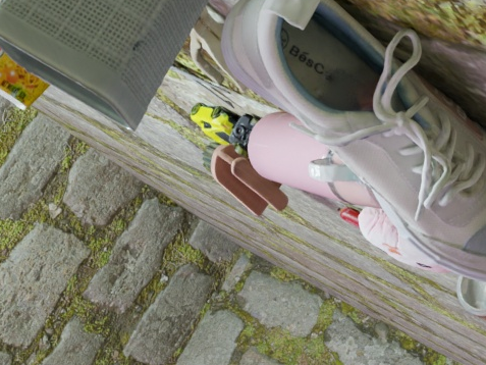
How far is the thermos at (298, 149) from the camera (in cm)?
77.1
